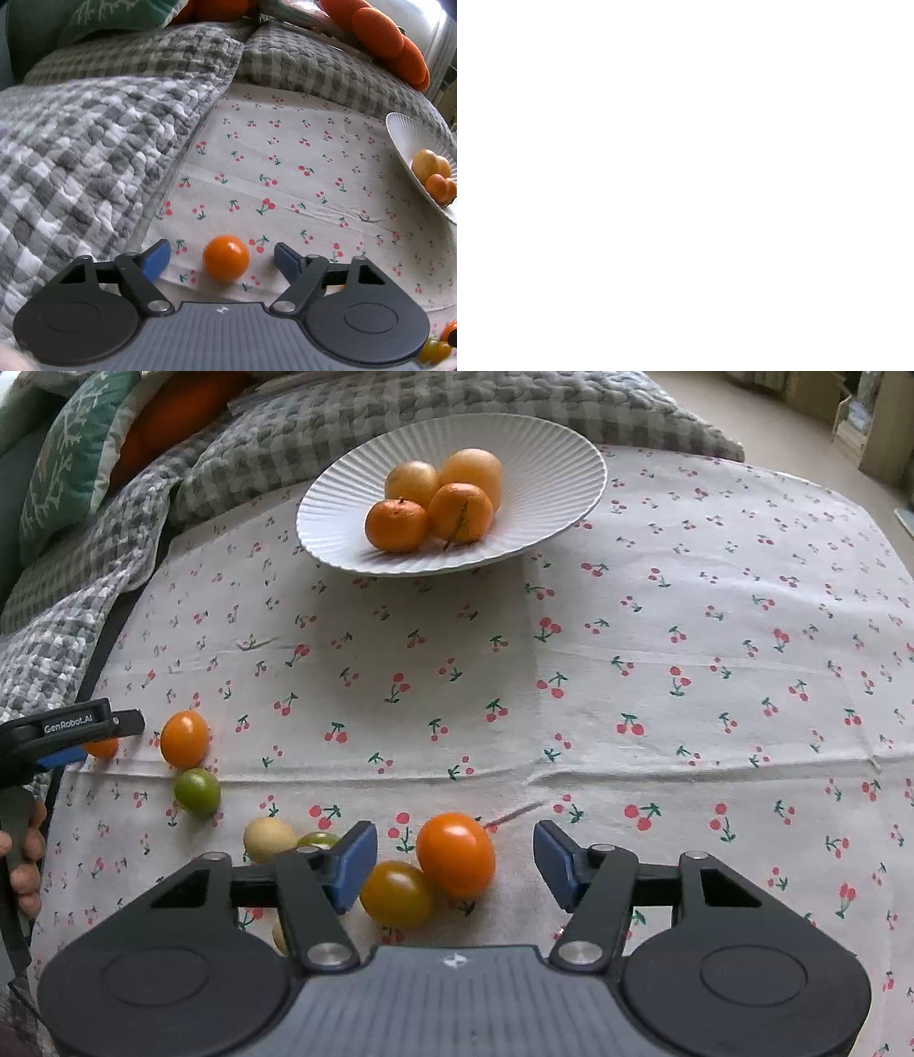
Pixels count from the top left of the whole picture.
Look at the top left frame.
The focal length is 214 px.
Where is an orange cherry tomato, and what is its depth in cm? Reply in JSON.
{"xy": [226, 258], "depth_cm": 12.9}
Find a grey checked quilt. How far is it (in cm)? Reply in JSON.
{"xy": [94, 148], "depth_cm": 14.2}
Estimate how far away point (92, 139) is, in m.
0.143
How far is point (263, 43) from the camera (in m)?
0.282
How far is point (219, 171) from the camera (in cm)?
20.3
